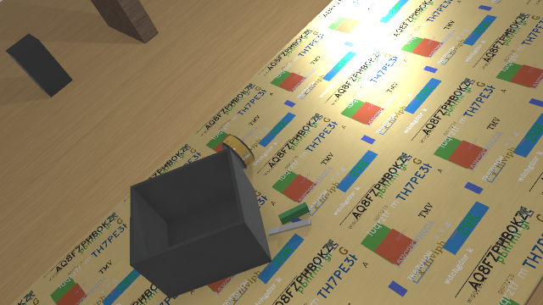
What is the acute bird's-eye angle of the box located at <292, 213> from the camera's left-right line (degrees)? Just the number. 19
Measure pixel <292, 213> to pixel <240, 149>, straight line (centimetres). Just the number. 20.1
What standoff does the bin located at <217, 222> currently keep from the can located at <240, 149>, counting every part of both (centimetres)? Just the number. 5.0
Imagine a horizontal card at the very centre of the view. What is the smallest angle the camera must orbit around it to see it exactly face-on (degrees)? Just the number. 43
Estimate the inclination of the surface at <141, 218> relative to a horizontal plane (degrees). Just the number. 90
